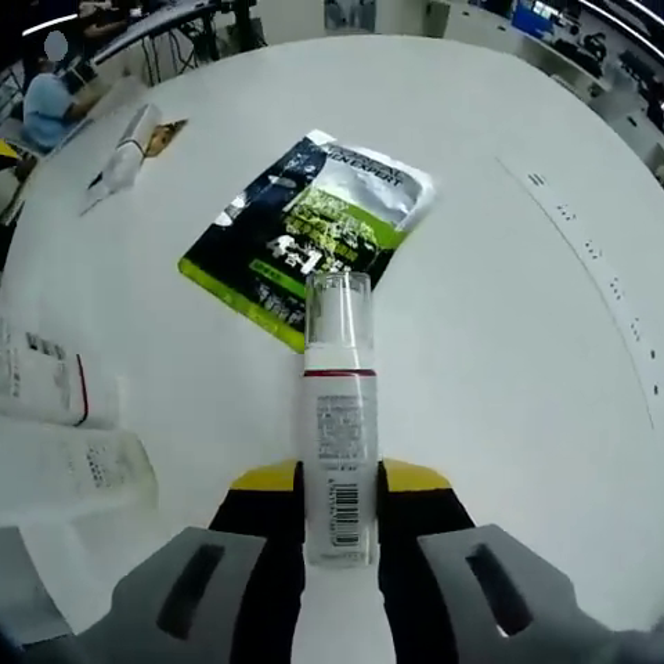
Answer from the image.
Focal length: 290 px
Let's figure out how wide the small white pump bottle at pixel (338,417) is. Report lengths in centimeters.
About 2.9 cm.
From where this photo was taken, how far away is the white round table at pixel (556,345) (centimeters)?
About 15.5 cm.
